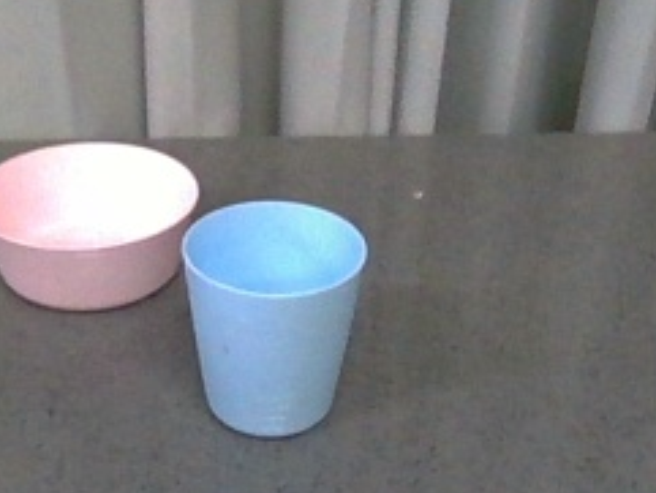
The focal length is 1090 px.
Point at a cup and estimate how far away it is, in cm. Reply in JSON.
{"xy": [270, 268], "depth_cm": 49.7}
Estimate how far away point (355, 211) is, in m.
0.66
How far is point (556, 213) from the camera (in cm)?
65.3
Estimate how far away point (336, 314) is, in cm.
44.3
